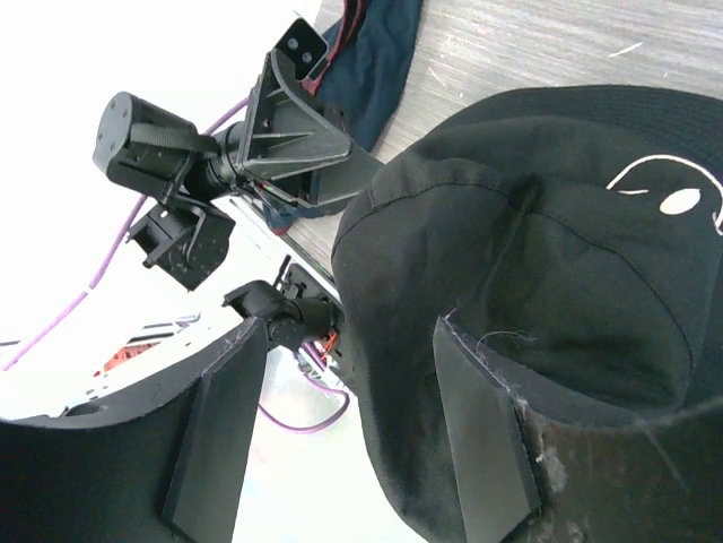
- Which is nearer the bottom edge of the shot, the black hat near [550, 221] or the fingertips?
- The fingertips
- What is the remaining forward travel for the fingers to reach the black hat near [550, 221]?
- 5.6 centimeters
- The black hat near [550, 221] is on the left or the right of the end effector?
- Right
